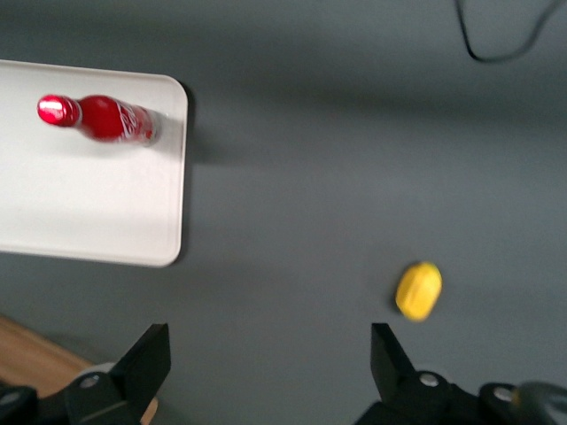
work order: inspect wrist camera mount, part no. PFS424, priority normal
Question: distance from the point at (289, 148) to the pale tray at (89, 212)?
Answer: 12.0 inches

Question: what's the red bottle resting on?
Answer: it's lying on the white tray.

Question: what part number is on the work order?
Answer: PFS424

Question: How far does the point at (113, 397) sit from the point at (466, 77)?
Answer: 21.2 inches

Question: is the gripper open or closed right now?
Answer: the gripper is open, with its two black fingers wide apart.

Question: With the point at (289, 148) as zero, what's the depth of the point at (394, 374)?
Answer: -15.0 inches

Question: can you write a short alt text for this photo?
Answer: a robot gripper over a grey surface with a small red bottle on a white tray and a yellow object off to the right.

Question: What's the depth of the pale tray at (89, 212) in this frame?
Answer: 19.4 inches

